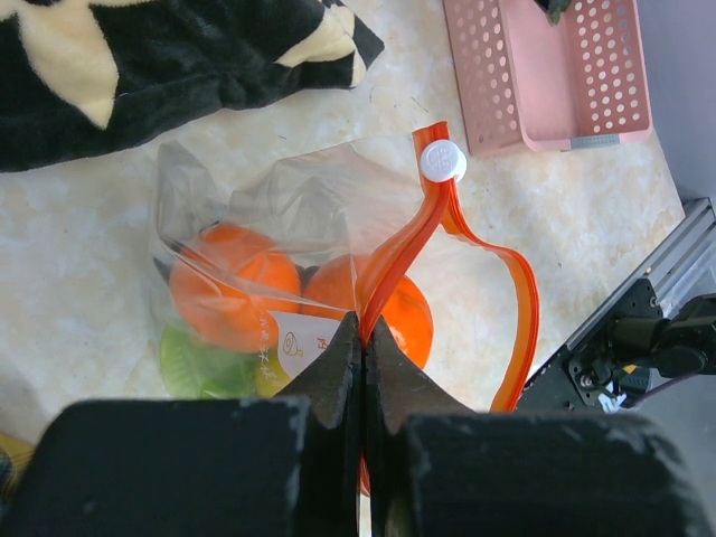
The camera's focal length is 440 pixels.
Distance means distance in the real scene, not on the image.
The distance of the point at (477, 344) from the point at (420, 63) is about 30.1 centimetres.
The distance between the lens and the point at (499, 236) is 49.2 centimetres.
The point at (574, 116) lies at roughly 54.8 centimetres from the camera.
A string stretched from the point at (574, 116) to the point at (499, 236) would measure 20.1 centimetres.
